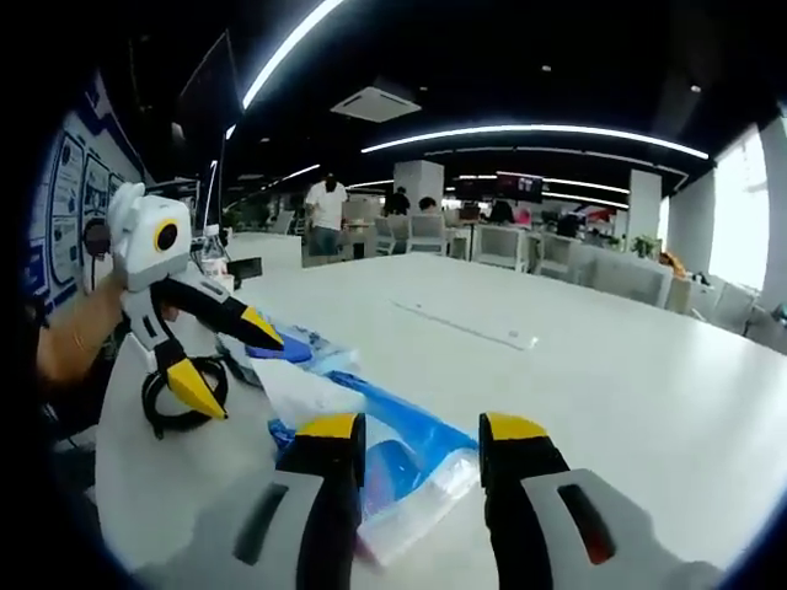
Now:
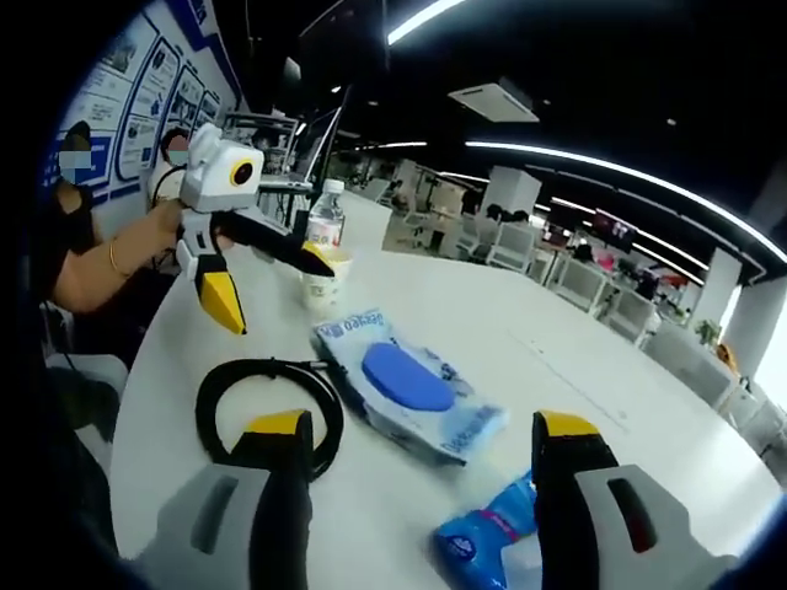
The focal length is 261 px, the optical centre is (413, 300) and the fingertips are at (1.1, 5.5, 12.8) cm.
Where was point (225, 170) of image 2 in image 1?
[148, 238]
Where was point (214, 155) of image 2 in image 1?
[135, 221]
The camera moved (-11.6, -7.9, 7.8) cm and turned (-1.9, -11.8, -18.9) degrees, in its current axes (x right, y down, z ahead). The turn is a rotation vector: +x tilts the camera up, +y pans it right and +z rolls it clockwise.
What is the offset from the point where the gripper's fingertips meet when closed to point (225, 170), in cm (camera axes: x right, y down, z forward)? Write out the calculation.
In image 1: (148, 238)
Lens distortion: too large to triangulate
Depth ≈ 15.8 cm
Right of the camera ≈ -16.1 cm
Down from the camera ≈ -11.1 cm
From the fingertips = (right, down, depth) − fingertips = (-16.1, -11.1, 15.8) − (1.1, 5.5, 12.8) = (-17.2, -16.6, 3.0) cm
Would closing now pinch that exact spot? no
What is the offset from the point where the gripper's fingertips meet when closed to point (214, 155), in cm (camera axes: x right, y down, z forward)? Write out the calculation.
In image 1: (135, 221)
Lens distortion: too large to triangulate
Depth ≈ 14.6 cm
Right of the camera ≈ -17.0 cm
Down from the camera ≈ -12.3 cm
From the fingertips = (right, down, depth) − fingertips = (-17.0, -12.3, 14.6) − (1.1, 5.5, 12.8) = (-18.1, -17.8, 1.8) cm
Would closing now pinch that exact spot? no
